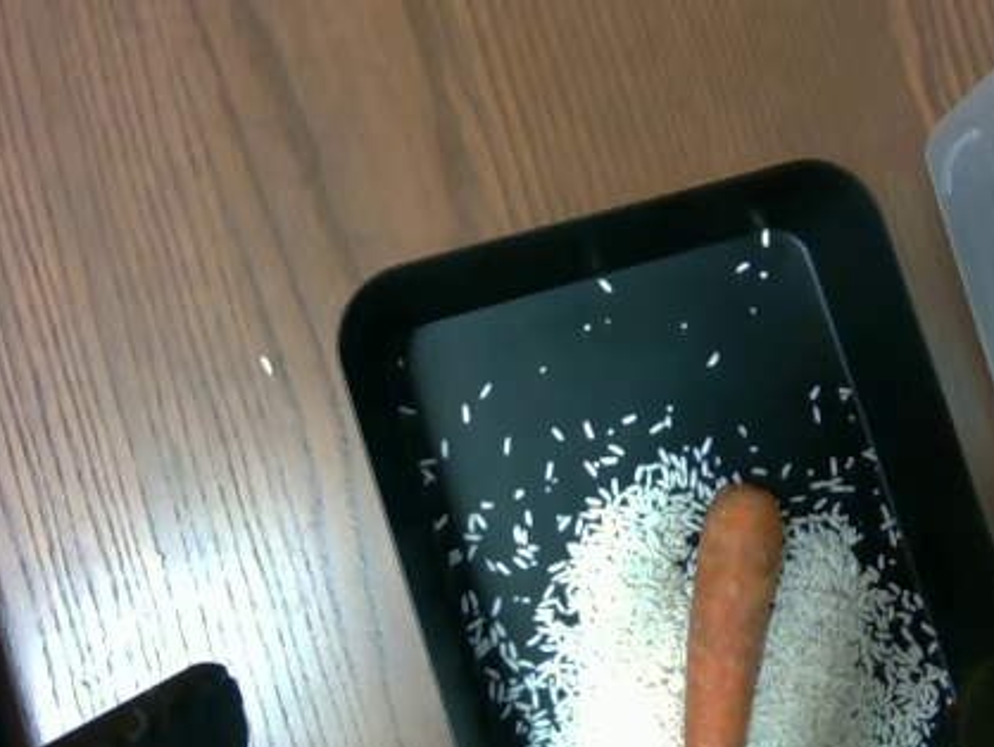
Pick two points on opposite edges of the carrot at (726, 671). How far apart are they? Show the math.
Real size ≈ 2.3 cm
Edge pixels: (688, 665), (756, 677)
Size in pixels = √((756 - 688)² + (677 - 665)²) = 69 px
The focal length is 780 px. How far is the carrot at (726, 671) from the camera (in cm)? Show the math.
Depth = focal length × real size / size in pixels = 780 × 2.3 / 69 = 26.0 cm
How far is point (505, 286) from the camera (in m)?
0.276
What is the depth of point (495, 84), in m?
0.292
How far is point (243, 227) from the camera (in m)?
0.275
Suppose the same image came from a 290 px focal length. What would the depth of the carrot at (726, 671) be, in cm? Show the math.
Depth = focal length × real size / size in pixels = 290 × 2.3 / 69 = 9.7 cm
